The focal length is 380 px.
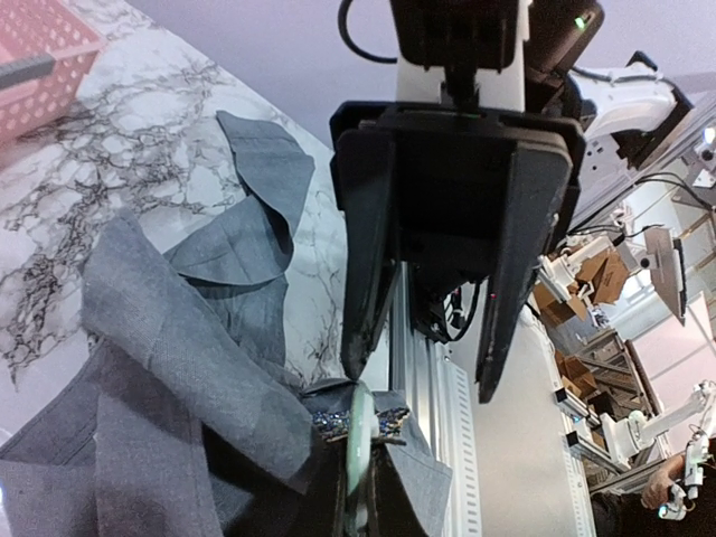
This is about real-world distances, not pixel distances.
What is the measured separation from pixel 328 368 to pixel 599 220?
2.148ft

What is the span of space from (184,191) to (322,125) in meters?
0.34

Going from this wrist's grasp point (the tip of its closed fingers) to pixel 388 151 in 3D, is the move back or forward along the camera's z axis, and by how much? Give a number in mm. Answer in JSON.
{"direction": "forward", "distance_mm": 28}

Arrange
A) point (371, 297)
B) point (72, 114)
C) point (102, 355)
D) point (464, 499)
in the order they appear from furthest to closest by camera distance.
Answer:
point (464, 499) > point (72, 114) > point (102, 355) > point (371, 297)

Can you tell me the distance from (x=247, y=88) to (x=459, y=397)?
1.735ft

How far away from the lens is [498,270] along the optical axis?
10.0 centimetres

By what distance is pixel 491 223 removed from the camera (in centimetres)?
14.5

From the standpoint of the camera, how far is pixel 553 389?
0.73m

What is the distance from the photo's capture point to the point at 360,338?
0.10 m

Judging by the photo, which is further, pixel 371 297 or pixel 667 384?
pixel 667 384

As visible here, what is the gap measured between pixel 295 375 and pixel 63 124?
0.30 meters

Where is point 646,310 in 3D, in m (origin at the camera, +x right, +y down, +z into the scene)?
(3.303, 0.544, 3.449)

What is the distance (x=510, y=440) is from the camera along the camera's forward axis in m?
0.49

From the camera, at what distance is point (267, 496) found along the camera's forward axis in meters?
0.19

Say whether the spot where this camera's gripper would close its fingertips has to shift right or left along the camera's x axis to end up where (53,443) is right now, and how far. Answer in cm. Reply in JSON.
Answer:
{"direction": "left", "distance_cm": 15.8}

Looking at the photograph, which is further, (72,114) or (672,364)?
(672,364)

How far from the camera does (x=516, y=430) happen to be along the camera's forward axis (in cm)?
51.8

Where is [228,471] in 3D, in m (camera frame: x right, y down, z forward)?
(-0.073, 0.121, 0.191)

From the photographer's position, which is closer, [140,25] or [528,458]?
[140,25]

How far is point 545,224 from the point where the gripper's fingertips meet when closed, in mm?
85

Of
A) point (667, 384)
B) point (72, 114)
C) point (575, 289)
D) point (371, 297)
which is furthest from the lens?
point (575, 289)

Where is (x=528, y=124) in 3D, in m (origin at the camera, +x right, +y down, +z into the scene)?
(0.065, -0.052, 0.127)

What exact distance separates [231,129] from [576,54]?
375 millimetres

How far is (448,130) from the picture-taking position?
0.12 metres

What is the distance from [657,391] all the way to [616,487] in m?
1.10

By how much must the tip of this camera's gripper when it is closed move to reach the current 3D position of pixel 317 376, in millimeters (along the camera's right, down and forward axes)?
(-32, 42, 213)

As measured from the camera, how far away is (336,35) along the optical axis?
0.51 metres
